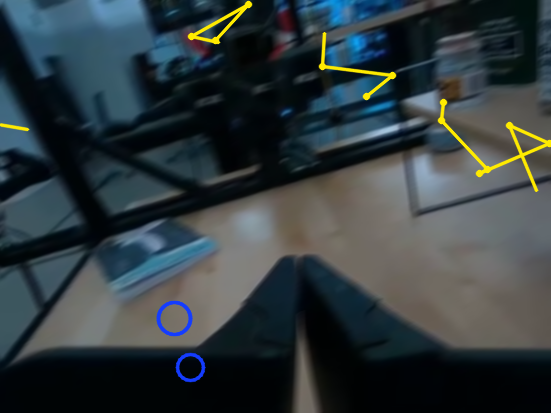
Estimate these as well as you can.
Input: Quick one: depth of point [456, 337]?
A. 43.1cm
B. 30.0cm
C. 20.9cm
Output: B
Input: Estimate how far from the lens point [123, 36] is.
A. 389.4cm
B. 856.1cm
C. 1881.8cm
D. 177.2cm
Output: A
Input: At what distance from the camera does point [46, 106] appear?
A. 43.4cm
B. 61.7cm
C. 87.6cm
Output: B
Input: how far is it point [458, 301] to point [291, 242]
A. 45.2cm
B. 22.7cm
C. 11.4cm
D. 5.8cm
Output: B
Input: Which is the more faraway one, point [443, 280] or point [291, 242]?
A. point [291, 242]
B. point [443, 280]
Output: A
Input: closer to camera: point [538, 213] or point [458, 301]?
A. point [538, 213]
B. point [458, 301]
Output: B
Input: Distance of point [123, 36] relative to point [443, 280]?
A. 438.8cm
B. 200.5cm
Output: A
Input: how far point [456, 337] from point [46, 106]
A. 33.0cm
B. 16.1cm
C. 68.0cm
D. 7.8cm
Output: C
